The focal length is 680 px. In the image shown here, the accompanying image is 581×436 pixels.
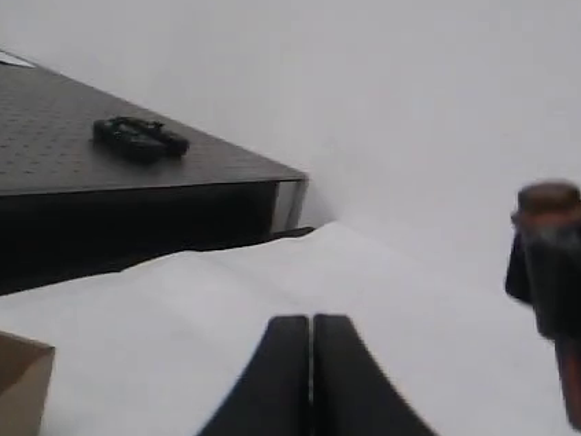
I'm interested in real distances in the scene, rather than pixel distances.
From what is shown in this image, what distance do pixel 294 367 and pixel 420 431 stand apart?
2.1 cm

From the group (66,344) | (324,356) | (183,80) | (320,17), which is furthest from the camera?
(183,80)

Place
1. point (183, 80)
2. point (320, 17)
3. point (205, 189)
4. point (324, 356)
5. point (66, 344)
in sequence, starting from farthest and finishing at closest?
point (183, 80) > point (320, 17) > point (205, 189) > point (66, 344) > point (324, 356)

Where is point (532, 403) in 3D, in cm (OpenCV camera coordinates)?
(18.7, 14.3, 53.4)

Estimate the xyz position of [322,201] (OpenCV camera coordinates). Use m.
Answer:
(0.042, -0.022, 0.899)

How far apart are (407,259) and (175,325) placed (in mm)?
375

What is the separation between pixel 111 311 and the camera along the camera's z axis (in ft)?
1.668

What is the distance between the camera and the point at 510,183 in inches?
29.71

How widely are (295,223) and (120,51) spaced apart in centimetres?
42.0

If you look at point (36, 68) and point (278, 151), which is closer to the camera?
point (278, 151)

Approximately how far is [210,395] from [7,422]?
14.3 cm

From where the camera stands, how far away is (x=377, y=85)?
83.1 cm

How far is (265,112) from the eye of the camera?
93.1cm

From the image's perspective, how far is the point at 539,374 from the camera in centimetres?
58.7

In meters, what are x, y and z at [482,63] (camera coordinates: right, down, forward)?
(0.217, -0.174, 0.755)

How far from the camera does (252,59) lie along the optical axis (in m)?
0.931

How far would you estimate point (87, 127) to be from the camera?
806 millimetres

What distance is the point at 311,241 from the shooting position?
78.2cm

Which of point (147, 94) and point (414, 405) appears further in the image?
point (147, 94)

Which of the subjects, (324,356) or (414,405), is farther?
(414,405)

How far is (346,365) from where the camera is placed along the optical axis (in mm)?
97

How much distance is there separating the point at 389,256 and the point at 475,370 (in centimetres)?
24.7

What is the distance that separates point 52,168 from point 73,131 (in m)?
0.164
